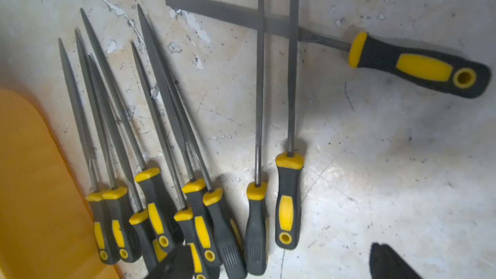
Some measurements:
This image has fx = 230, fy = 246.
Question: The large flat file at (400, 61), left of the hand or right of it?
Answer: Right for the large flat file at (400, 61).

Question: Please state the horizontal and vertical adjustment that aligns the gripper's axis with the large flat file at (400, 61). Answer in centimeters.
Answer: Go 5.6 cm right and 6.4 cm up.

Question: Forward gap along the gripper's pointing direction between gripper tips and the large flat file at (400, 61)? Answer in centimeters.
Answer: Around 5.0 cm forward.

